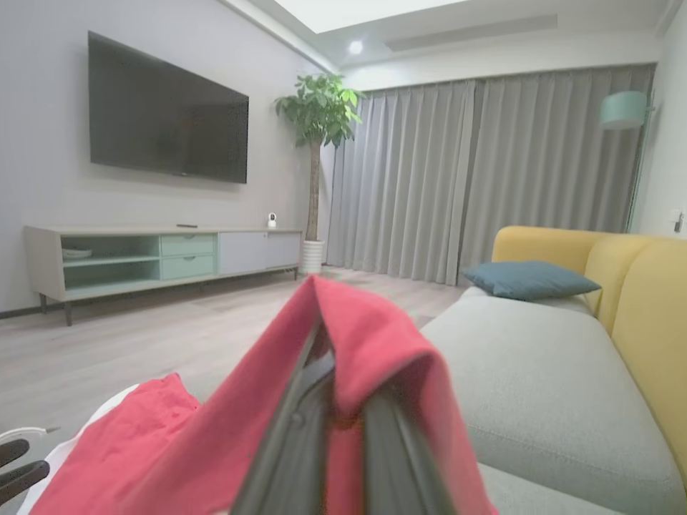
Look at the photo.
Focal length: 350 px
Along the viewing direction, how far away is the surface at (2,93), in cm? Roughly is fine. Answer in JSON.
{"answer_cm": 175}
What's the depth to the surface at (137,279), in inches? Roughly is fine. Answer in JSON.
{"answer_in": 87}
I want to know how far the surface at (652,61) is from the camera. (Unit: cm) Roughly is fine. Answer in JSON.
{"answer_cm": 285}
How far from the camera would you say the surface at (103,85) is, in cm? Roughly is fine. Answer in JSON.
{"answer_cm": 209}
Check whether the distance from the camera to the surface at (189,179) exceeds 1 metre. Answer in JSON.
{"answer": true}
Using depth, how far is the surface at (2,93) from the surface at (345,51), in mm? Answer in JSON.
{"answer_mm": 3155}
